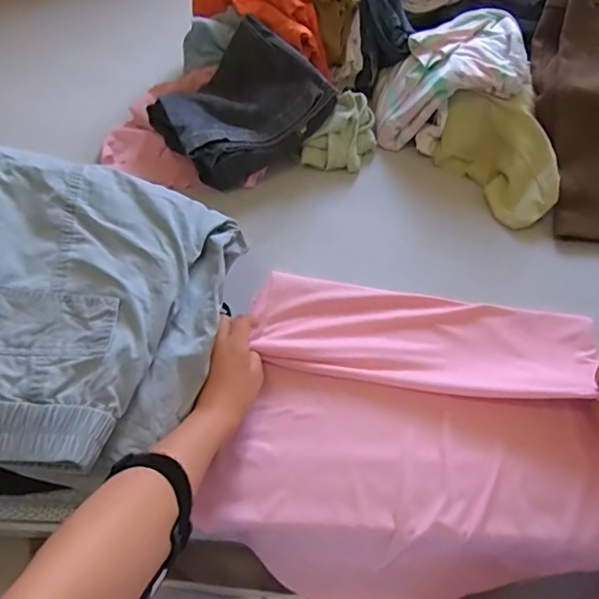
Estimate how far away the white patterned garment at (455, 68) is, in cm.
77.2
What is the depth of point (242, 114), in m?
0.680
